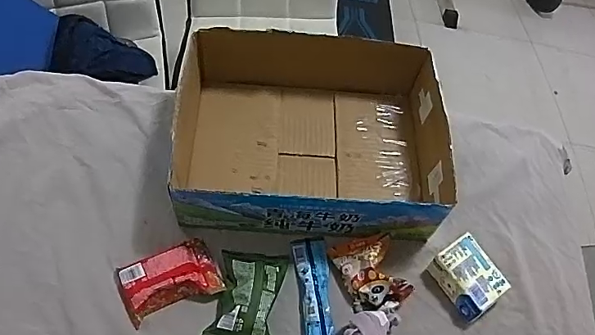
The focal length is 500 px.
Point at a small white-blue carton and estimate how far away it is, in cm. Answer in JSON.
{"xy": [468, 286], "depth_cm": 55.9}
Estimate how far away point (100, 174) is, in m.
0.663
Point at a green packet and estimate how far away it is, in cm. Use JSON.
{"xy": [244, 304], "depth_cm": 57.6}
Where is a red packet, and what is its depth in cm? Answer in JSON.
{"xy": [169, 281], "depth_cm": 57.8}
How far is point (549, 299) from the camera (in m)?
0.574
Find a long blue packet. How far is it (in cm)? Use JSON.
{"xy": [313, 305], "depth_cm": 57.2}
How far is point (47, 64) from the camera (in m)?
1.075
